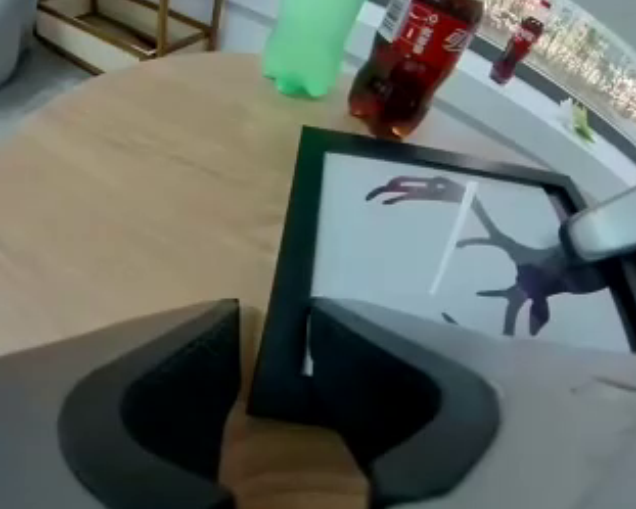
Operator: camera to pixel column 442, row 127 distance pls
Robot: 265 millimetres.
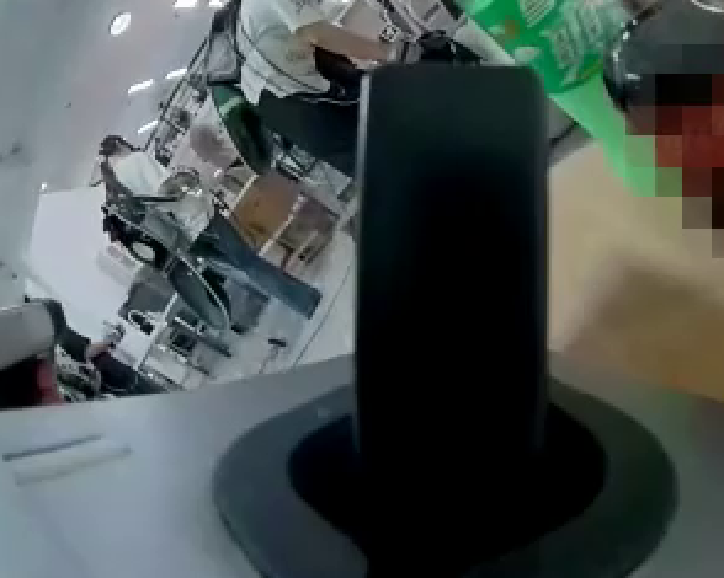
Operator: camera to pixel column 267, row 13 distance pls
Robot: 1155 millimetres.
